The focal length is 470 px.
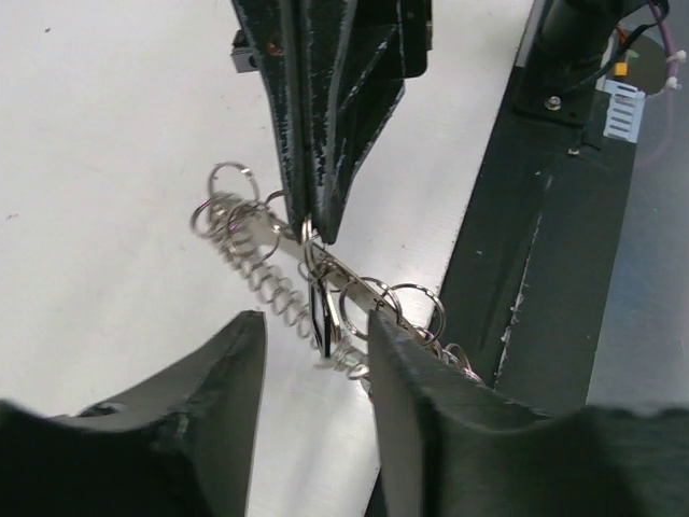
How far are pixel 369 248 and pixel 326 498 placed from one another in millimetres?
197

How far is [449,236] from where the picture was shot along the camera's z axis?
16.11 inches

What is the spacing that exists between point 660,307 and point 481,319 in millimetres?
145

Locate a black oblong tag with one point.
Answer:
(325, 315)

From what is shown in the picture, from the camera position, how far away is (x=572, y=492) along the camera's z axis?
0.035 meters

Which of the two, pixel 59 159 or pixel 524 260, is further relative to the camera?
pixel 59 159

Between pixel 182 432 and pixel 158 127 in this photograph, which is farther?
pixel 158 127

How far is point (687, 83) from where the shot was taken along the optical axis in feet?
1.555

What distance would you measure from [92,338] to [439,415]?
37.8 cm

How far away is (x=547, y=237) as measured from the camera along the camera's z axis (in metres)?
0.409

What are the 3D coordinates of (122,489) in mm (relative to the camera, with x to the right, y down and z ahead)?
(-24, 25, 49)

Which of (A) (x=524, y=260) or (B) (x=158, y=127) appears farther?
(B) (x=158, y=127)

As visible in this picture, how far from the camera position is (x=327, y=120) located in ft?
0.408

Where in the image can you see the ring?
[349, 284]

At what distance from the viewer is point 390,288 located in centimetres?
38.5

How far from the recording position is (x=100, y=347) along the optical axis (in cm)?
37.0

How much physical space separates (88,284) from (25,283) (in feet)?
0.190

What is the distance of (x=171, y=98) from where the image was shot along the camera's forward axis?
46.7 centimetres

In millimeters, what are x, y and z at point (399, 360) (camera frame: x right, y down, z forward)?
(12, 22, 101)
